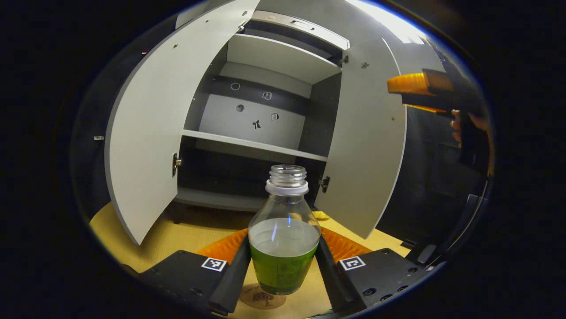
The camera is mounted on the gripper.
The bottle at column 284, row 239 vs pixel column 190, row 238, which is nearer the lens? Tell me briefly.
That would be the bottle at column 284, row 239.
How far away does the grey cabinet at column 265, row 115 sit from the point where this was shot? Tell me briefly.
It's roughly 64.3 centimeters from the lens.
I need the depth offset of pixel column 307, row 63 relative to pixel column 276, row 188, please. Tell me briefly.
About 38.6 centimeters further away.
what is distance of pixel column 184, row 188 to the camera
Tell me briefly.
37.2 centimeters from the camera.
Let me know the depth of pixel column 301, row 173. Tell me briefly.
Estimated at 10.8 centimeters.
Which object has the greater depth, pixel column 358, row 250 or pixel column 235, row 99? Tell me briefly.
Pixel column 235, row 99 sits farther back.
